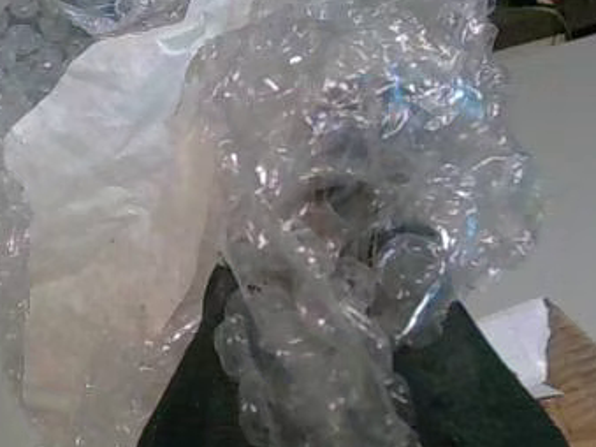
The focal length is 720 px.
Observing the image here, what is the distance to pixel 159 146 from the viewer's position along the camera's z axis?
12.4cm

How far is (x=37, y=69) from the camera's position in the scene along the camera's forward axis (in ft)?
0.446

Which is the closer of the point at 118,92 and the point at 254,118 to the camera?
the point at 254,118

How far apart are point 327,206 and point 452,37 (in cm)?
2.9

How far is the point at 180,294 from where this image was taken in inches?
4.50

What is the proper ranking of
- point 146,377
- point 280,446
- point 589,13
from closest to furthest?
point 280,446 → point 146,377 → point 589,13

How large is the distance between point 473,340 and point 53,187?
0.086 metres

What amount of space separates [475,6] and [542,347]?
0.542 feet

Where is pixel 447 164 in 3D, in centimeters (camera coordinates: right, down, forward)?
(1.6, -0.6, 7.6)

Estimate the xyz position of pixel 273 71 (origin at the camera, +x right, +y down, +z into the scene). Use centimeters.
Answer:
(-0.3, -1.7, 8.0)

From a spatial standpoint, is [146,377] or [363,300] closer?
[363,300]

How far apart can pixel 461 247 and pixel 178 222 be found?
0.054 meters

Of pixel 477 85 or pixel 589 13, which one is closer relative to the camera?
pixel 477 85

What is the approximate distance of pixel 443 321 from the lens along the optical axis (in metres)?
0.070

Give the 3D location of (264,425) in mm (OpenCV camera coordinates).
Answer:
(-3, 18, 63)

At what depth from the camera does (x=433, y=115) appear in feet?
0.252

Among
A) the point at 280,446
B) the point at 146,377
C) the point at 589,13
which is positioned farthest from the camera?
the point at 589,13

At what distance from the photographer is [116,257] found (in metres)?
0.123

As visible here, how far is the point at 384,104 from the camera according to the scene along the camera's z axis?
0.245 feet

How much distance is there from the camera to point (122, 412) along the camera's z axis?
118mm

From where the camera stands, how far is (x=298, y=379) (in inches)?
2.49

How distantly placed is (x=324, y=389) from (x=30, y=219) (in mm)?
85

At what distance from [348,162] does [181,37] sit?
2.52 inches
